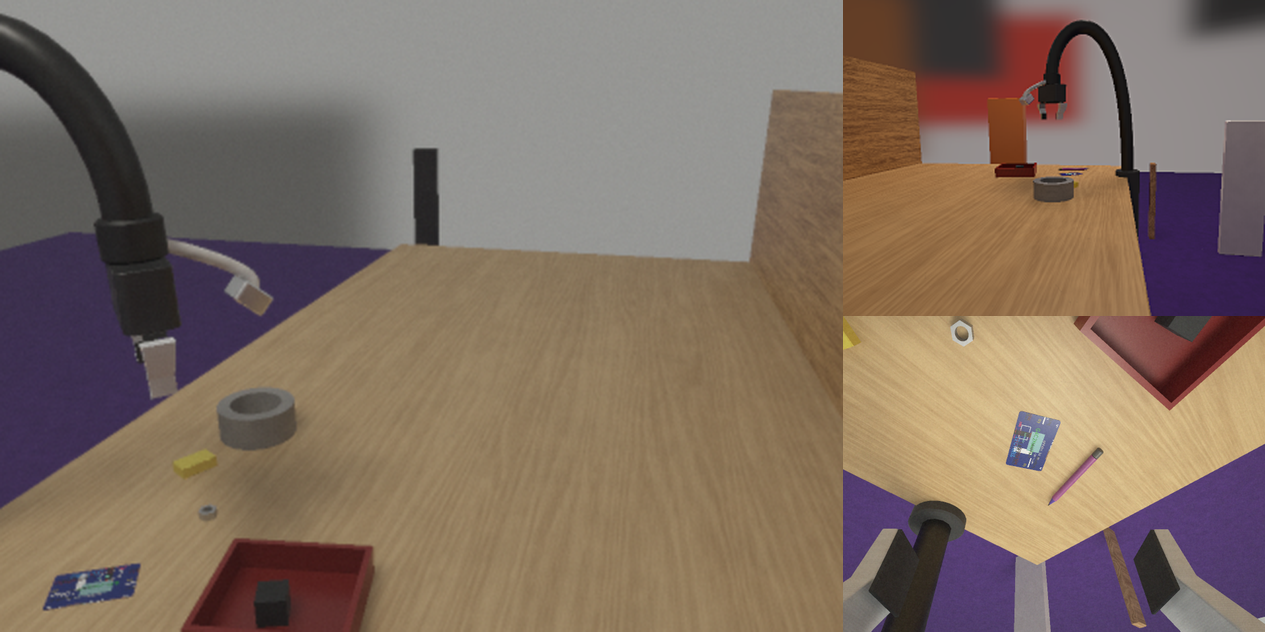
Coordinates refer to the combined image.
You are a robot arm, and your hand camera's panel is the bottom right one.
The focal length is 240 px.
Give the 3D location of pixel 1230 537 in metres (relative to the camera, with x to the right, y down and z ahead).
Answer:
(1.339, 0.491, 1.957)

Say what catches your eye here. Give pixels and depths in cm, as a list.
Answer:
- pen (1077, 475): 35.9 cm
- card (1031, 441): 32.3 cm
- nut (957, 337): 22.9 cm

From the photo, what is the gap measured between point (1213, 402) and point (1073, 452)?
182 millimetres

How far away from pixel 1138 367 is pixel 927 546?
359 millimetres

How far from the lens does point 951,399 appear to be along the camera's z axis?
0.901 feet

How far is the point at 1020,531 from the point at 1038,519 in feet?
0.154

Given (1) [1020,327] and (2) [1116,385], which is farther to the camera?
(2) [1116,385]

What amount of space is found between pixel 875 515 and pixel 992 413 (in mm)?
1566

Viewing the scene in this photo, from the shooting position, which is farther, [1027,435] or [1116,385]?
[1027,435]

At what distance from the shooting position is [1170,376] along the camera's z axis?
0.932 feet

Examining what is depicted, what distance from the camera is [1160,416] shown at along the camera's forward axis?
1.049 feet

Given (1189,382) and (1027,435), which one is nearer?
(1189,382)

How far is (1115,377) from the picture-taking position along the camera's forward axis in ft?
0.921

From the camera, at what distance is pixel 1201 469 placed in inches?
15.36

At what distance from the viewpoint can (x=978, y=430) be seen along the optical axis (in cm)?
30.4

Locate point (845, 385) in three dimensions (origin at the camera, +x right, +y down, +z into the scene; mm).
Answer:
(-229, -97, 251)

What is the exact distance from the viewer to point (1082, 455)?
349mm

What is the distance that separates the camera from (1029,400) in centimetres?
28.7
